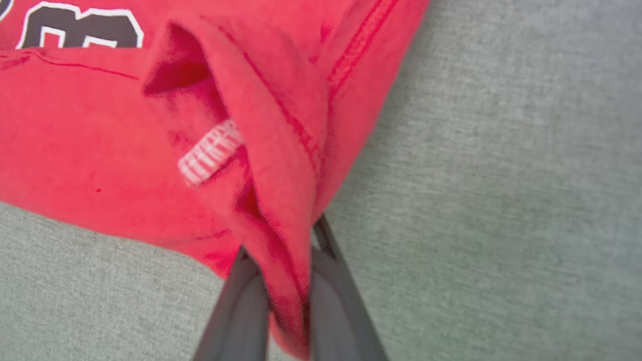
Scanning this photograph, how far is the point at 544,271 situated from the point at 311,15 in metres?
0.12

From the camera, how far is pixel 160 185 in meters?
0.14

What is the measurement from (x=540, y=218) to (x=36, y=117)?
0.21 meters

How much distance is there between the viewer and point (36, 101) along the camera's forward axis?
0.15 metres

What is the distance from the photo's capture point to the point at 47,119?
5.87 inches

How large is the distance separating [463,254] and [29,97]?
7.74 inches

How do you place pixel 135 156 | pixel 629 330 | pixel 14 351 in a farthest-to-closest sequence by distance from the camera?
pixel 14 351 → pixel 135 156 → pixel 629 330

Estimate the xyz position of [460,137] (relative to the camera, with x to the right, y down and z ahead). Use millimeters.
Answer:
(46, -15, 124)

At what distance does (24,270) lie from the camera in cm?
15.9

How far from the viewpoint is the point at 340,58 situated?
0.398 feet

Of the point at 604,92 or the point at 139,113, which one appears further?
the point at 139,113

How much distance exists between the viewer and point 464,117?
12.4cm

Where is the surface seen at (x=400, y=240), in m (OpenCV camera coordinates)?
(0.027, 0.020, 0.125)

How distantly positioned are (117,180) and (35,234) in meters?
0.06

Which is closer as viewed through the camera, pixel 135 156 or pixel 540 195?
pixel 540 195

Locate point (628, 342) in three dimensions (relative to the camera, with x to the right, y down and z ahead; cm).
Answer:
(9.3, 4.9, 11.3)

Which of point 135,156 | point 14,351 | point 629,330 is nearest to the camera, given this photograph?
point 629,330

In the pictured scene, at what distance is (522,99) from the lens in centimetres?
12.2

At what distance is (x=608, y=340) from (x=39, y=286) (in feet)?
0.75

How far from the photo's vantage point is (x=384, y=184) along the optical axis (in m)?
0.13

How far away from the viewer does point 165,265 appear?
14.3 centimetres

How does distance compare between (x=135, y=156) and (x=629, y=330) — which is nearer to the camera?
(x=629, y=330)

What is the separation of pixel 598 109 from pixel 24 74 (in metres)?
0.23
